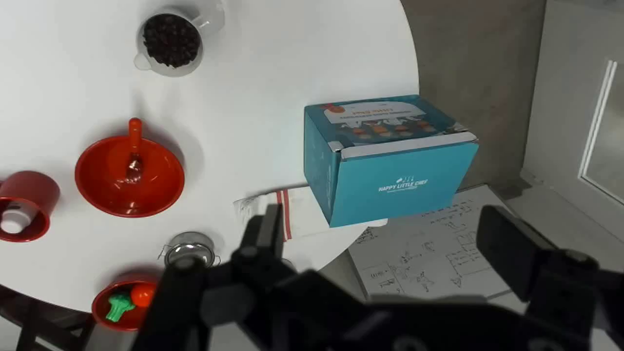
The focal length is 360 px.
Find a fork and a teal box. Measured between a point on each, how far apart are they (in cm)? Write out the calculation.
Fork: at (135, 138), depth ≈ 51.9 cm
Teal box: at (400, 187), depth ≈ 57.1 cm
Gap in the image plane ≈ 40.4 cm
Depth gap = 57.1 - 51.9 = 5.2 cm
Total distance = sqrt(gap in the image plane^2 + depth gap^2) = sqrt(40.4^2 + 5.2^2) = 40.7 cm
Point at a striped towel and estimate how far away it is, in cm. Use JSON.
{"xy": [302, 214], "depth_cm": 78.6}
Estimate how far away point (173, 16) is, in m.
0.472
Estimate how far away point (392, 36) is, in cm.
62.0
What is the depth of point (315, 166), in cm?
62.6
